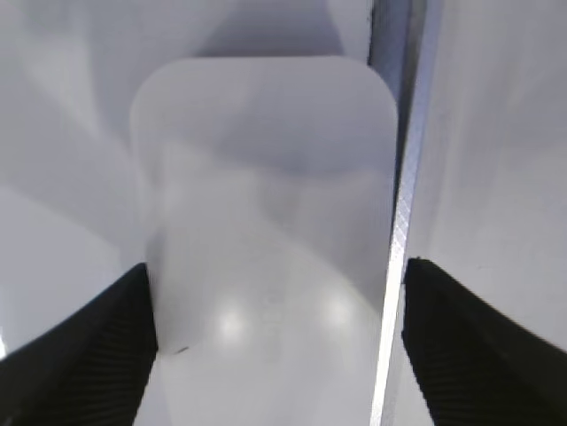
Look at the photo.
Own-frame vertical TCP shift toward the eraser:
up
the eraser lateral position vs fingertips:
0.4 cm to the left
